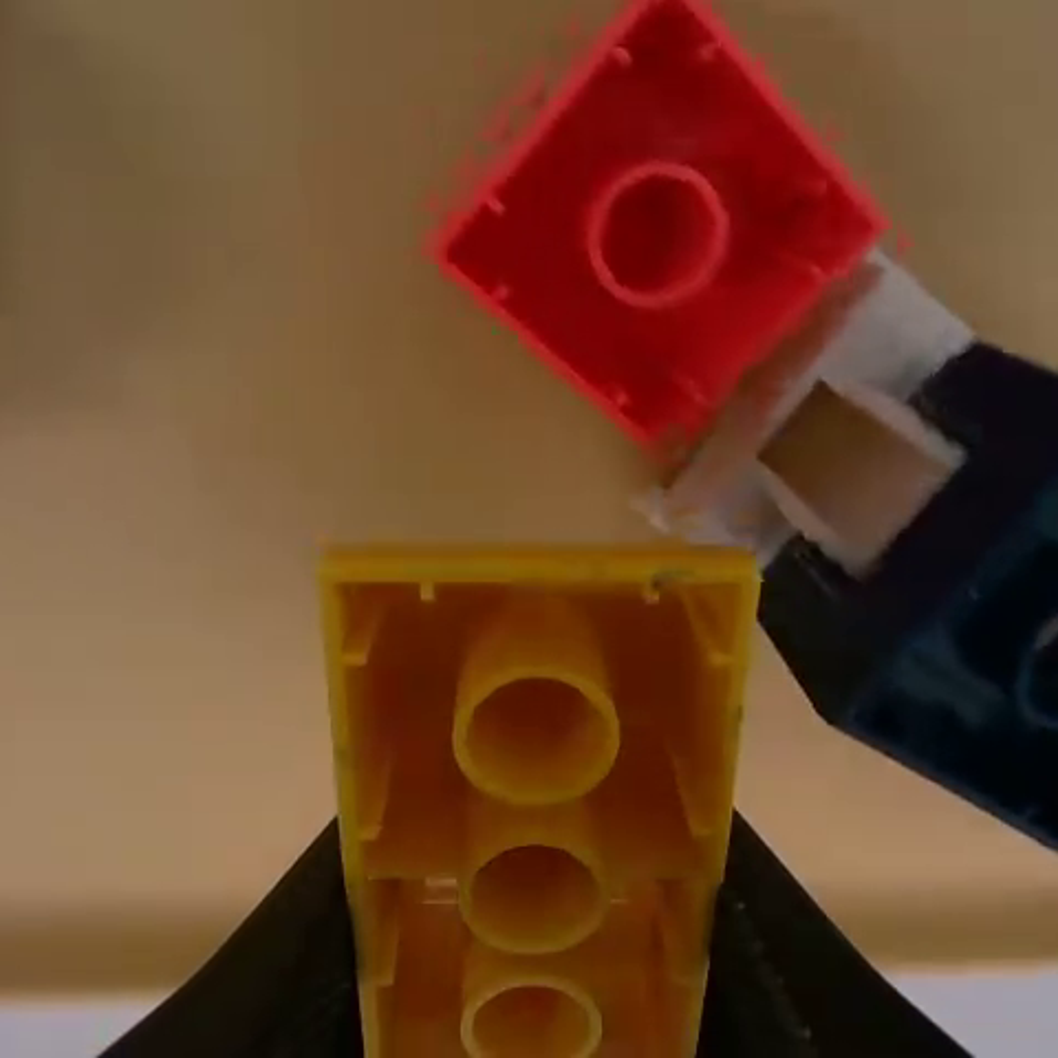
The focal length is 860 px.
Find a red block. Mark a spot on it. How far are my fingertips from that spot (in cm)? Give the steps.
Where the fingertips would meet: pixel (532, 849), depth: about 9.5 cm
Red block: pixel (752, 210), depth: about 8.5 cm
Forward = object depth - fingertip depth = 8.5 - 9.5 = -1.0 cm
Right of the fingertips: about 2.2 cm
Down from the fingertips: about -6.7 cm
Distance = sqrt(forward^2 + right^2 + down^2) = sqrt((-1.0)^2 + 2.2^2 + (-6.7)^2) = 7.1 cm
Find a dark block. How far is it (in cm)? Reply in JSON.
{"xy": [1028, 583], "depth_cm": 7.6}
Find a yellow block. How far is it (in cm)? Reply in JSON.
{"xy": [536, 827], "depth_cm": 7.1}
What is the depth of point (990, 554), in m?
0.074
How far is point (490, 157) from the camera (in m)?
0.098
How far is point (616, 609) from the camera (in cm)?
7.3
